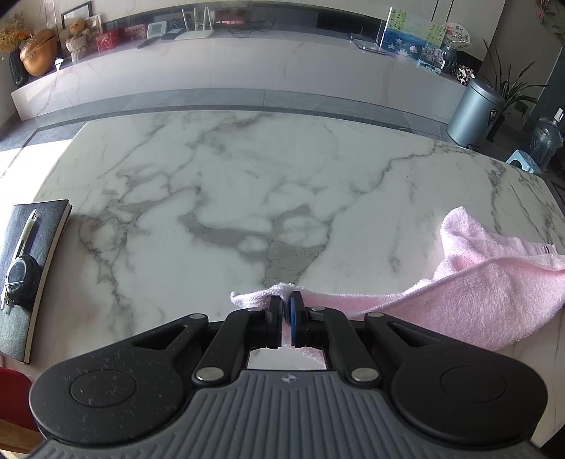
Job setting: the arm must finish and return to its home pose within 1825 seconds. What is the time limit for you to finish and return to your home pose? The time limit is 1825 seconds.
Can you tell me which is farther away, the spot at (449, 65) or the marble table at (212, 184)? It's the spot at (449, 65).
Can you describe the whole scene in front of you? A pale marble-patterned table with grey veins fills most of the view, with a pink cloth lying across its right side and my black gripper in the foreground. A dark notebook sits at the left edge. Behind the table is a long ledge holding assorted items, with a grey bin and a spiky green plant toward the right.
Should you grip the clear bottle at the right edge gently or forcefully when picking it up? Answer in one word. Gently.
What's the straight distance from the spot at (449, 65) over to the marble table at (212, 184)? I'd say 162.7 cm.
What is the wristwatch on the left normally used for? Telling the time.
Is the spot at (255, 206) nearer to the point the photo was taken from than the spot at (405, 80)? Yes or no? Yes
